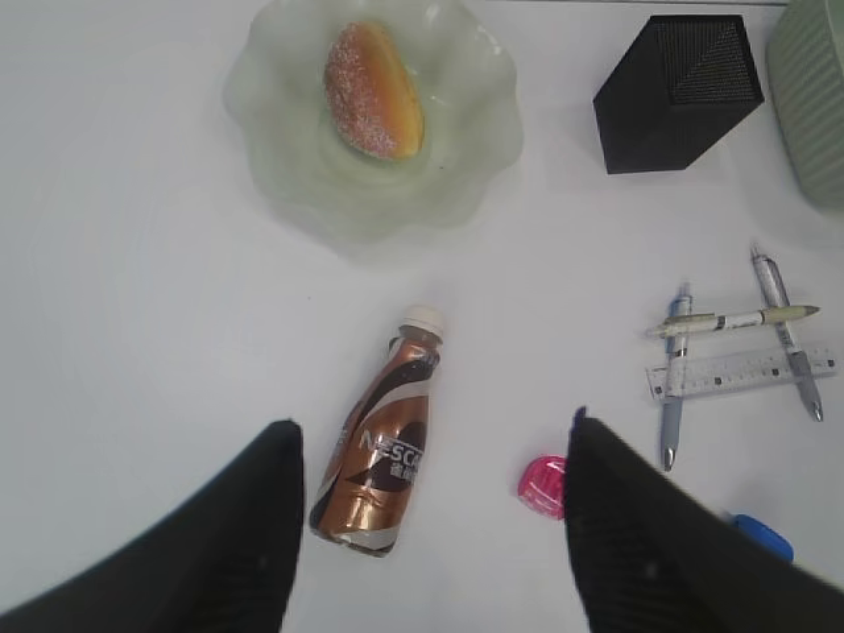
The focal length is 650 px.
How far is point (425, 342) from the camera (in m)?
0.447
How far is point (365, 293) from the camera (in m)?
0.494
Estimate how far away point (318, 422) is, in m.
0.465
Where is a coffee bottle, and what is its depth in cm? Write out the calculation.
Position in the image: (384, 455)
Edges: (346, 546), (430, 317)
Size in the image = sqrt((430 - 346)^2 + (546 - 317)^2) = 244 px
Actual size: about 15.7 cm
Depth = focal length * actual size / size in the image = 650 * 15.7 / 244 = 41.8 cm
